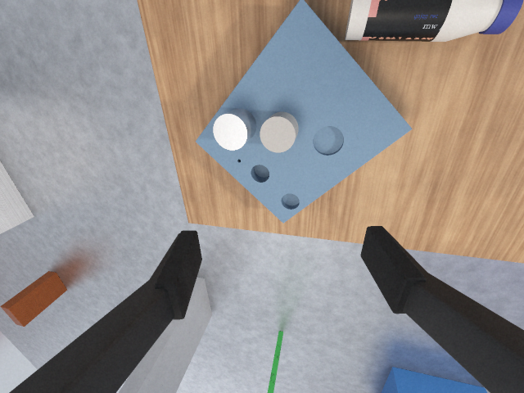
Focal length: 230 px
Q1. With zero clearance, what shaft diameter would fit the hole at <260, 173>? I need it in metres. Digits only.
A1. 0.026

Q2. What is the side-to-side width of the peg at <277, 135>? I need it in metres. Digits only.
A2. 0.039

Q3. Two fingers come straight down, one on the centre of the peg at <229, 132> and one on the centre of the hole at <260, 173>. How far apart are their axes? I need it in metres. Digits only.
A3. 0.067

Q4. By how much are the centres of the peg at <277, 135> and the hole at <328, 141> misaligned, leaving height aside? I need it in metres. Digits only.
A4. 0.056

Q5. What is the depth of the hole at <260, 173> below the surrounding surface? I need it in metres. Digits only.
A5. 0.017

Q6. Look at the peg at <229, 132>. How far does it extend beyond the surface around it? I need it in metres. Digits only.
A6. 0.038

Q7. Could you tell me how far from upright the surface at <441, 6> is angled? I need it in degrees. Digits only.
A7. 87

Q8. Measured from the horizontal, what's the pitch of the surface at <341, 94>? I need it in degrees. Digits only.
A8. 0

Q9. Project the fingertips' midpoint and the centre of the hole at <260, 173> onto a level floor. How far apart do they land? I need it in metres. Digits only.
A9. 0.087

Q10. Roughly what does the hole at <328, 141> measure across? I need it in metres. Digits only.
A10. 0.034

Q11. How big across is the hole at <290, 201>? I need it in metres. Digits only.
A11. 0.025

